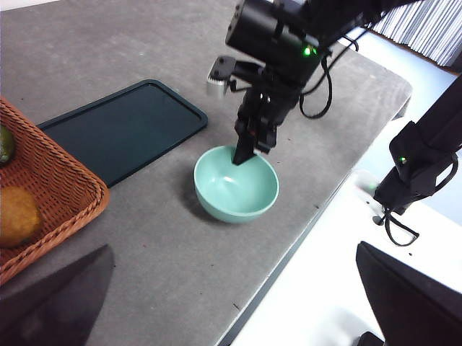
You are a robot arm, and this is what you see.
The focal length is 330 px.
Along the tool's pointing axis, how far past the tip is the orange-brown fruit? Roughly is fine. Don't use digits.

Twenty-two centimetres.

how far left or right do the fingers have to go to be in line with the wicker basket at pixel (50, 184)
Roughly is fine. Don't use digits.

Left twenty-five centimetres.

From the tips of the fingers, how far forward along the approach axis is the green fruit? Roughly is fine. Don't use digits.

Thirty centimetres.

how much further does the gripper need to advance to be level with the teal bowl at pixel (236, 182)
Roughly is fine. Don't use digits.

Thirty-six centimetres.

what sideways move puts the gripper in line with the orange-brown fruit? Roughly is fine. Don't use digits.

Left twenty-four centimetres.

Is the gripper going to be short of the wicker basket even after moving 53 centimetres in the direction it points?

No.

